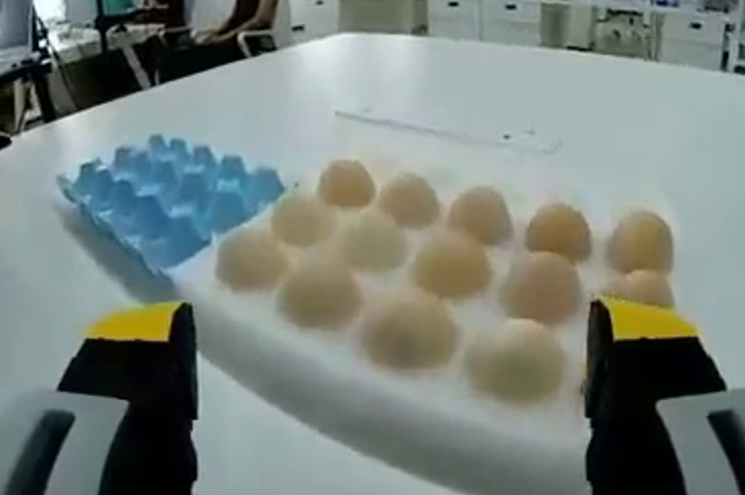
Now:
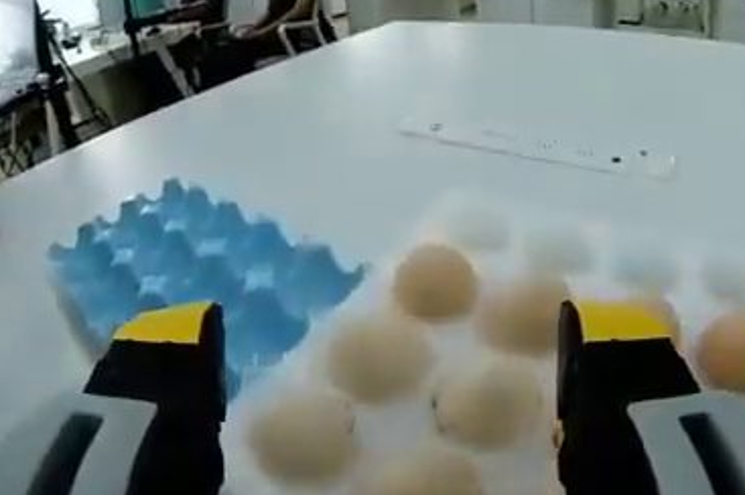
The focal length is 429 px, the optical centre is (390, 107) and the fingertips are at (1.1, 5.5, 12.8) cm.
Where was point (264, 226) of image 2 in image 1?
[231, 160]
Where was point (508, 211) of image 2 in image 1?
[416, 163]
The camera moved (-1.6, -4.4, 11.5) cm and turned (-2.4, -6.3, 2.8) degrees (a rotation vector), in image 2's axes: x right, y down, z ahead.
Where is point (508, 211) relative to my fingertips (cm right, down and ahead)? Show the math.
Match in image 1: (416, 163)
Lens distortion: too large to triangulate
Estimated depth ≈ 27.1 cm
Right of the camera ≈ 7.8 cm
Down from the camera ≈ 6.9 cm
Offset = (right, down, depth) - fingertips = (7.8, 6.9, 27.1) - (1.1, 5.5, 12.8) = (6.7, 1.4, 14.3) cm
Is that point where the fingertips would close? no
